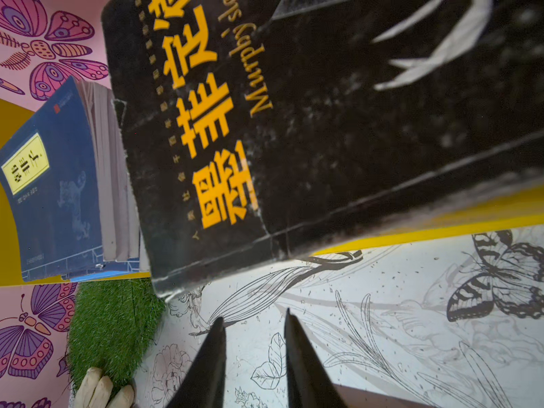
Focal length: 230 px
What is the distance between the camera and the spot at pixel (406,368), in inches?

8.4 inches

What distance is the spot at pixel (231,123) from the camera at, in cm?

9.1 centimetres

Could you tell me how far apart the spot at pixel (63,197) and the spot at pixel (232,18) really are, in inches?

7.5 inches

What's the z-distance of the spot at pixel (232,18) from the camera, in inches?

3.6 inches

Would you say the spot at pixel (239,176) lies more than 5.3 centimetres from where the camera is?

yes

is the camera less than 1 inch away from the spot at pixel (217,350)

no

